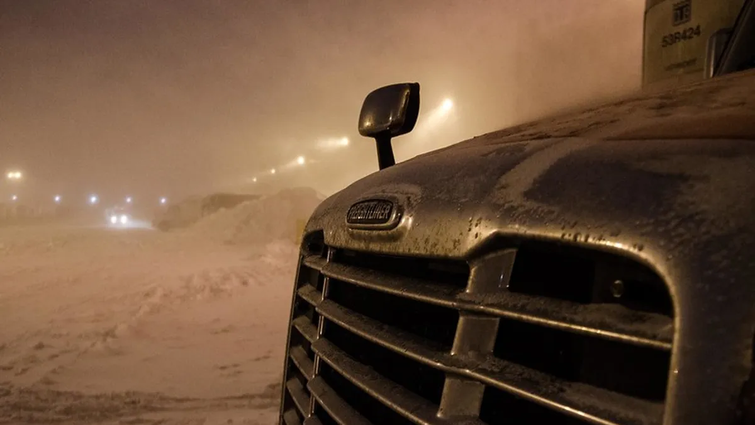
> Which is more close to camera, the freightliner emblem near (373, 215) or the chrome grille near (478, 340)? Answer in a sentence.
In the depth comparison of the freightliner emblem near (373, 215) and the chrome grille near (478, 340), the closer one is the chrome grille.
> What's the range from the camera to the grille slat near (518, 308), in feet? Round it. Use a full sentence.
The camera's distance to the grille slat near (518, 308) comes out to 6 ft.
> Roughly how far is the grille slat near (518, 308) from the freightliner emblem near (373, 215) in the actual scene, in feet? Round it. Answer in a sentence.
The grille slat near (518, 308) and the freightliner emblem near (373, 215) are 2 ft apart.
